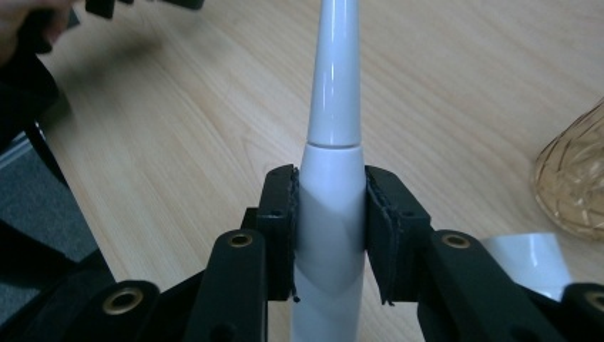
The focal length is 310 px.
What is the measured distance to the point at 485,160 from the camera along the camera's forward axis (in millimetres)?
209

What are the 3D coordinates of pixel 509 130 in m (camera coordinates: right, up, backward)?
(0.146, 0.028, -0.215)

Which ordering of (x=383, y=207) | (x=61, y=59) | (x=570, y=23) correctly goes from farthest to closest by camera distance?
(x=61, y=59) > (x=570, y=23) > (x=383, y=207)

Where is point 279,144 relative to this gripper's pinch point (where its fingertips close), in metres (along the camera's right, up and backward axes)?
(-0.025, 0.026, -0.122)

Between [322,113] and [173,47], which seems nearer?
[322,113]

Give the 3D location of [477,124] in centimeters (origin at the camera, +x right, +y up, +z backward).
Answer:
(12.6, 3.3, -22.0)

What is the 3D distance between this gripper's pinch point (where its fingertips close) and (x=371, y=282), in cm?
10.2

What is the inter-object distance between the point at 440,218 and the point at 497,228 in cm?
3.4

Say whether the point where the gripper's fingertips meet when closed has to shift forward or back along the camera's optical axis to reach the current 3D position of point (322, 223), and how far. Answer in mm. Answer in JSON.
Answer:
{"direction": "back", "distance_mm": 25}

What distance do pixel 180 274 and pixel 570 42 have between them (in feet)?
1.102

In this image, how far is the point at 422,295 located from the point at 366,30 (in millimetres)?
250

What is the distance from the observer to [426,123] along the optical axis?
0.740 feet

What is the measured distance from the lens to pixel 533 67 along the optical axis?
234 millimetres

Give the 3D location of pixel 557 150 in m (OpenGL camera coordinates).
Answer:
(0.145, 0.012, -0.174)

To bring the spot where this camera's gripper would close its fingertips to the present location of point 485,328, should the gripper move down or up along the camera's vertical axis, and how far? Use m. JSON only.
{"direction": "down", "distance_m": 0.018}

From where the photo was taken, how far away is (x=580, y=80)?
22.4 cm

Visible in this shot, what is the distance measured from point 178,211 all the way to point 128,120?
0.331 ft

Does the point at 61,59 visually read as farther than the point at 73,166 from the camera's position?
Yes

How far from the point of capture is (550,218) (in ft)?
0.620

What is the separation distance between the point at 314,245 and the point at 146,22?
1.064 ft

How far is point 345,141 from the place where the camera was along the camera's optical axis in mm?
85

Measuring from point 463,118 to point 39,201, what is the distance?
1.293 metres

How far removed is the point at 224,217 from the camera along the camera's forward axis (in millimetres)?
216

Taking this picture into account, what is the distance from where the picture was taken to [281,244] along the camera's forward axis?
7.5 centimetres

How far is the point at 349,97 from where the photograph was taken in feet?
0.276

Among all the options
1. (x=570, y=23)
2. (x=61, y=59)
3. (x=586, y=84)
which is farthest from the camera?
(x=61, y=59)

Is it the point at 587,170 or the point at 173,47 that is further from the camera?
the point at 173,47
